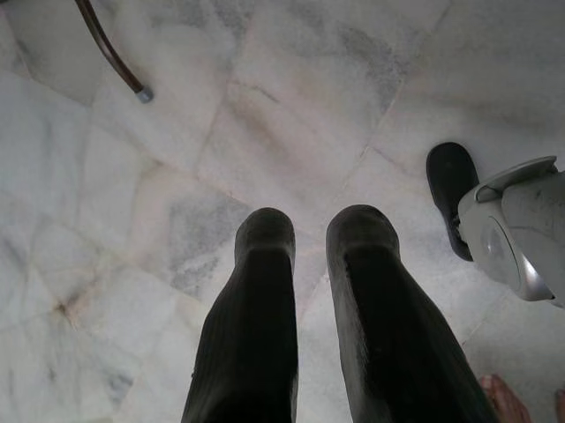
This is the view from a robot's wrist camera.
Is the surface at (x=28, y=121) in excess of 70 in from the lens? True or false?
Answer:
False.
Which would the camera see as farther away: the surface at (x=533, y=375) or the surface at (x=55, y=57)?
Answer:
The surface at (x=55, y=57), I'd say.
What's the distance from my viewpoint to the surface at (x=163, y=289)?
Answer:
About 30.6 in from the camera.
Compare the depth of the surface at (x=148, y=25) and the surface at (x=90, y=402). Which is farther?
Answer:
My answer is the surface at (x=90, y=402).
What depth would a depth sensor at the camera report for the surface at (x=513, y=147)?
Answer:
Its depth is about 21.5 in.
